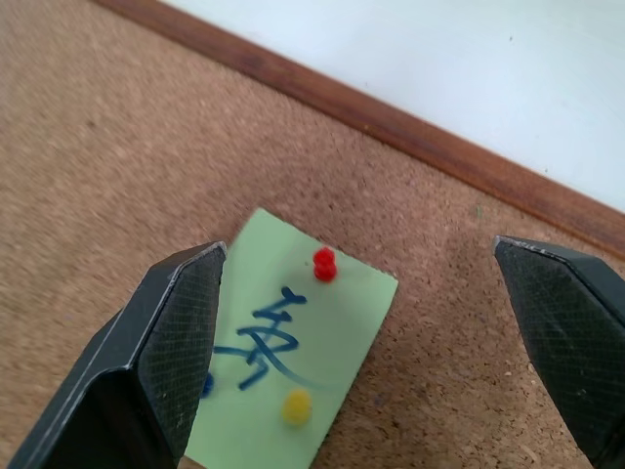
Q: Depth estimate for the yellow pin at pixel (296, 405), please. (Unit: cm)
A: 10.2 centimetres.
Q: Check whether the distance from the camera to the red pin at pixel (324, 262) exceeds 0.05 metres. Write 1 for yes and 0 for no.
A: 1
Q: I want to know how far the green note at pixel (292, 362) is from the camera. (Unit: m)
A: 0.107 metres.
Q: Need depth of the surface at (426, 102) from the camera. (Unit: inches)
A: 6.7 inches.
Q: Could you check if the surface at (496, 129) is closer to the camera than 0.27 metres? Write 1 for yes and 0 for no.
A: 1
